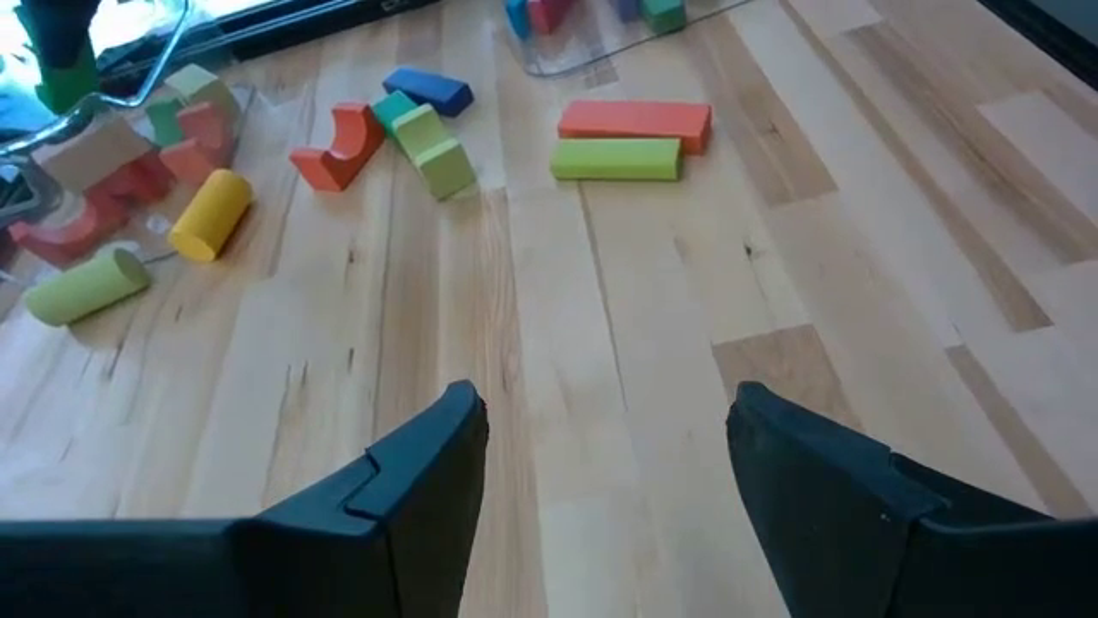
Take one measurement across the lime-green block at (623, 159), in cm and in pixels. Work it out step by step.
True span ~ 7.4 cm
Opposite edges: (553, 159), (678, 159)
Apparent span = 678 - 553 = 125 px
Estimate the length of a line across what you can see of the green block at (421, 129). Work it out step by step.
True span ~ 2.9 cm
Opposite edges: (400, 142), (439, 119)
Apparent span = sqrt((439 - 400)**2 + (142 - 119)**2) = 45 px
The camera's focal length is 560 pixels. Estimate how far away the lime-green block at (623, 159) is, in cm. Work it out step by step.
Distance = focal length * true span / apparent span = 560 * 7.4 / 125 = 33.2 cm
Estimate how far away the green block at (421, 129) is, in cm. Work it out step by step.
Distance = focal length * true span / apparent span = 560 * 2.9 / 45 = 36.1 cm
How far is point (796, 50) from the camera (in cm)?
36.2
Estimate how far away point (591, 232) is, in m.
0.309
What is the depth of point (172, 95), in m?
0.436
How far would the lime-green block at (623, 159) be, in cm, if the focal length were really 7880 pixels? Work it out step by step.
Distance = focal length * true span / apparent span = 7880 * 7.4 / 125 = 466.5 cm
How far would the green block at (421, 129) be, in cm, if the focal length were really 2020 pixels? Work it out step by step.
Distance = focal length * true span / apparent span = 2020 * 2.9 / 45 = 130.2 cm
